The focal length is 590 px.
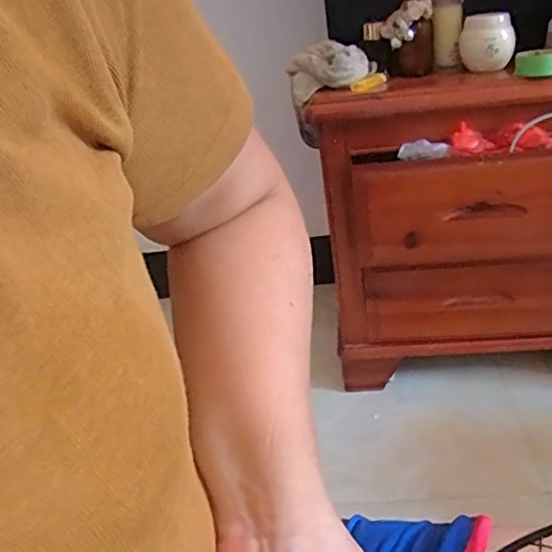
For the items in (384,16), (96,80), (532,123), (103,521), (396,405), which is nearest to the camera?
(103,521)

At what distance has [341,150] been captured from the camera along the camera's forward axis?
2.578 feet

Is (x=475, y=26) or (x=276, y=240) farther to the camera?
(x=475, y=26)

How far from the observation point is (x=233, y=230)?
1.111ft

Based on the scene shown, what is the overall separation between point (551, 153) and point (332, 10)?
1.245 ft

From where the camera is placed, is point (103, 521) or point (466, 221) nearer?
point (103, 521)

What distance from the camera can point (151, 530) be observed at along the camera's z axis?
0.175 m

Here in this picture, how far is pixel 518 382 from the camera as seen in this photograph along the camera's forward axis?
950 millimetres

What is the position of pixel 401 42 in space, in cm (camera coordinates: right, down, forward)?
(17.2, -32.0, 78.7)

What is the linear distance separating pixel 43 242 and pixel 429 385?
866mm

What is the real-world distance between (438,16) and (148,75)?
2.289 feet

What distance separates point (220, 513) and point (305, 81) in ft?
2.193

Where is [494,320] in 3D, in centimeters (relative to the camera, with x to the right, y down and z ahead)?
(33.8, 6.9, 88.9)

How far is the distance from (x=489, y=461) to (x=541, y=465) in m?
0.070

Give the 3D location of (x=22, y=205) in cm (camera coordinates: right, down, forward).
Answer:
(-6.7, -1.9, 16.0)

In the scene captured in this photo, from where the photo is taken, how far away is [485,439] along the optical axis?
2.756 ft

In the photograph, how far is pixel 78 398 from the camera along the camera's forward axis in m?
0.159

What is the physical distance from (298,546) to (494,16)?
0.739m

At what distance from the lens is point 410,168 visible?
0.771m

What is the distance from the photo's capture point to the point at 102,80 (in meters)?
0.199

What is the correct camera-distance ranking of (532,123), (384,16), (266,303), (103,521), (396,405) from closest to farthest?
1. (103,521)
2. (266,303)
3. (532,123)
4. (384,16)
5. (396,405)

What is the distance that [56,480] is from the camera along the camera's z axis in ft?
0.499
